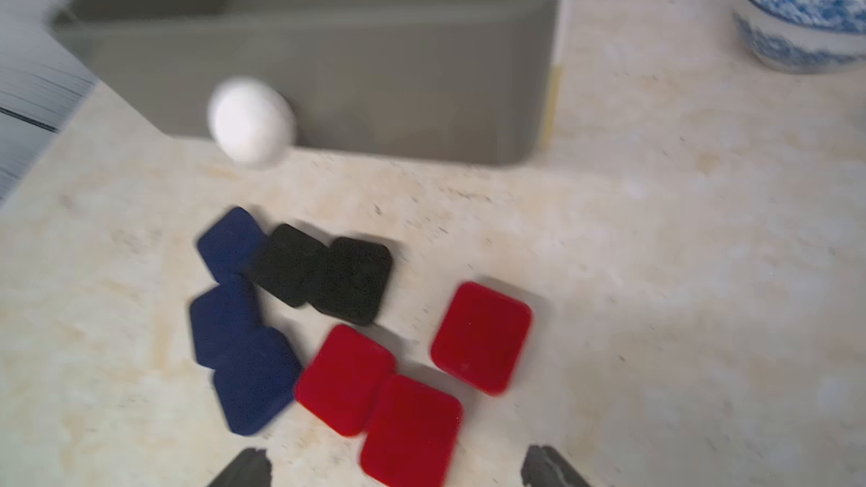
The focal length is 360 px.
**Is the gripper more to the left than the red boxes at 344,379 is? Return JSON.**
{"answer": false}

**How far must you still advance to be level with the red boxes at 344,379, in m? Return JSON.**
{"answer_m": 0.114}

